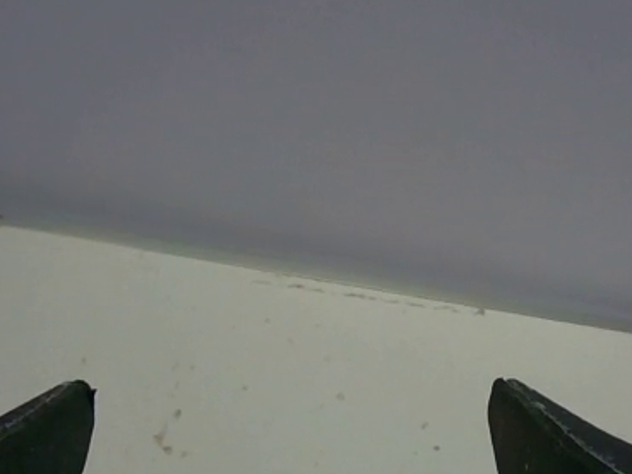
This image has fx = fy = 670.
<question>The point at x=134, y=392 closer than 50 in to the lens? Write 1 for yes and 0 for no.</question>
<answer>1</answer>
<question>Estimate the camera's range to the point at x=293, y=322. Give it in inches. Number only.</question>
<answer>28.6</answer>
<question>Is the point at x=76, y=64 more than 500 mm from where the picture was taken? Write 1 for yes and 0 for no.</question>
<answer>1</answer>
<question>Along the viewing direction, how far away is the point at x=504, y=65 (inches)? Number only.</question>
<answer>25.1</answer>
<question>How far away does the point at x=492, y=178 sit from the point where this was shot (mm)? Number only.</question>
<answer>727</answer>
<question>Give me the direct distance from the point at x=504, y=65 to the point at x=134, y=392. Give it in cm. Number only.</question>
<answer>46.3</answer>
